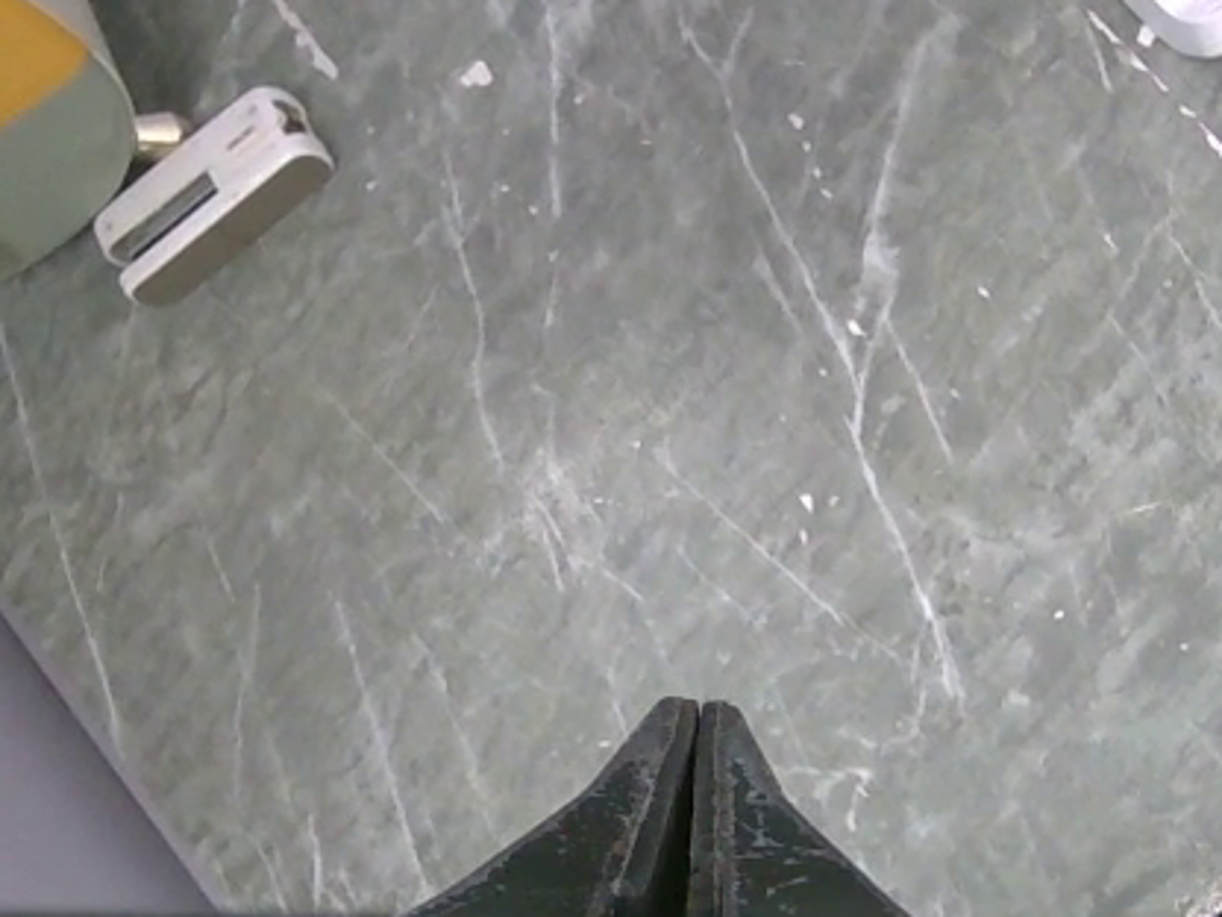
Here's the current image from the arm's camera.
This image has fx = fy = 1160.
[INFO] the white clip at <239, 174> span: 102 mm
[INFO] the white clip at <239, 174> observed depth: 462 mm
